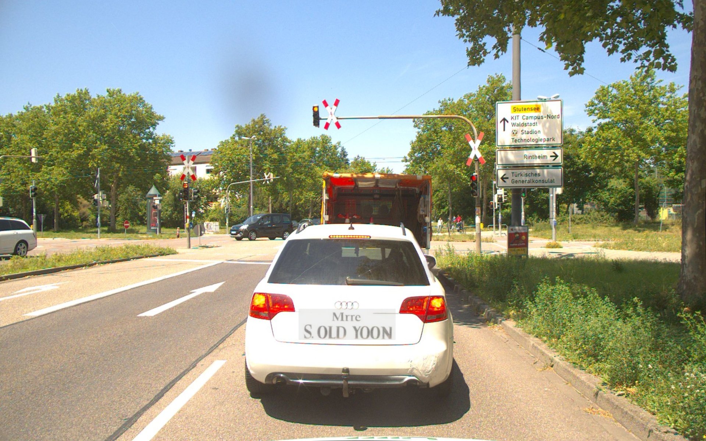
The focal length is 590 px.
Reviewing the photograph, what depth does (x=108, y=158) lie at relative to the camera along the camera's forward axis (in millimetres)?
65354

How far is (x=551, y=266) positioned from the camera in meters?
16.3

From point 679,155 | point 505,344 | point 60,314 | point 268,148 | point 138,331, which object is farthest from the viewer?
point 268,148

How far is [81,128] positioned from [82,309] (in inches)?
2491

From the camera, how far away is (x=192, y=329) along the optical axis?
7.99m

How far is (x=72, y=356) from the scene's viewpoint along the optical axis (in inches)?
253

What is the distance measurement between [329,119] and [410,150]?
44071 millimetres

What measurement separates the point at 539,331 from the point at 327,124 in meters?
19.6

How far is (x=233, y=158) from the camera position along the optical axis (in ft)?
239

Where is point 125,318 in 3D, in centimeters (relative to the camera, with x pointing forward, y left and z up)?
(886, 348, -145)

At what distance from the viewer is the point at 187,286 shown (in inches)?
522

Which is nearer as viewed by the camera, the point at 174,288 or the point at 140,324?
the point at 140,324

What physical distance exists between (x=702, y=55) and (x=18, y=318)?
10.3m

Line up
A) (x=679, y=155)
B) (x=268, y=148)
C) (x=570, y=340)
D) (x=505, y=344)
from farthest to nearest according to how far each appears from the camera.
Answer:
(x=268, y=148)
(x=679, y=155)
(x=505, y=344)
(x=570, y=340)

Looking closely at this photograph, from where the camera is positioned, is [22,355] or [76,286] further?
[76,286]

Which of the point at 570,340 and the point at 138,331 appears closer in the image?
the point at 570,340

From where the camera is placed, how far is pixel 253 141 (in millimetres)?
76852

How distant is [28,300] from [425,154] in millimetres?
60367

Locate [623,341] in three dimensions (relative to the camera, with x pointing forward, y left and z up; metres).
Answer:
(4.88, -2.18, -0.98)

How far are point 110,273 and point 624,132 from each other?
155ft

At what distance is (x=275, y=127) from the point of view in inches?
2993

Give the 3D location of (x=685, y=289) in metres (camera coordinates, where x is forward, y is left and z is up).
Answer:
(8.09, -4.45, -0.95)

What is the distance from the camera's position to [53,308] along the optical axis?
32.6ft
